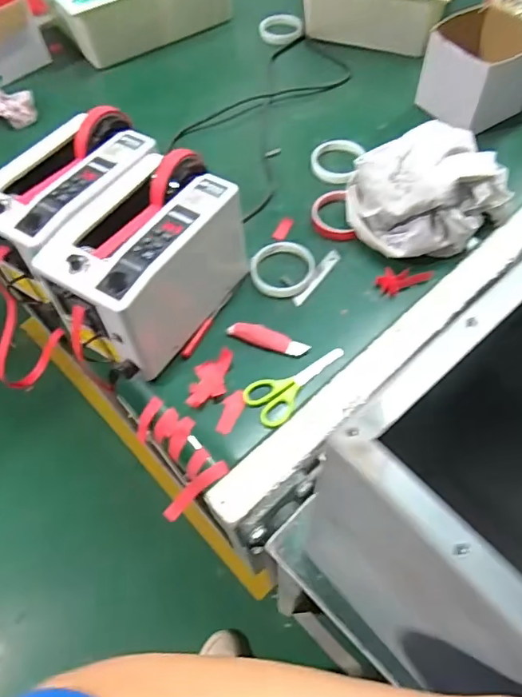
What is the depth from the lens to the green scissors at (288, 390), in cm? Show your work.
Edge pixels: (243, 394), (344, 353)
True size across the line of sight ~ 12.9 cm
Apparent size = sqrt((344 - 243)**2 + (394 - 353)**2) = 109 px
Focal length ~ 510 px
Depth = focal length * true size / apparent size = 510 * 12.9 / 109 = 60.4 cm
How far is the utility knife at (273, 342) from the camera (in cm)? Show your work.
Edge pixels: (231, 325), (307, 352)
True size across the line of sight ~ 10.1 cm
Apparent size = sqrt((307 - 231)**2 + (352 - 325)**2) = 81 px
Depth = focal length * true size / apparent size = 510 * 10.1 / 81 = 63.6 cm
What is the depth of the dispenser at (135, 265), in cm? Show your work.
Edge pixels: (236, 185), (90, 344)
True size across the line of sight ~ 26.3 cm
Apparent size = sqrt((236 - 90)**2 + (344 - 185)**2) = 216 px
Depth = focal length * true size / apparent size = 510 * 26.3 / 216 = 62.1 cm
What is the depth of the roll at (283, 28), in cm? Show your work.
Edge pixels: (258, 30), (303, 30)
True size across the line of sight ~ 9.2 cm
Apparent size = 303 - 258 = 45 px
Depth = focal length * true size / apparent size = 510 * 9.2 / 45 = 104.3 cm
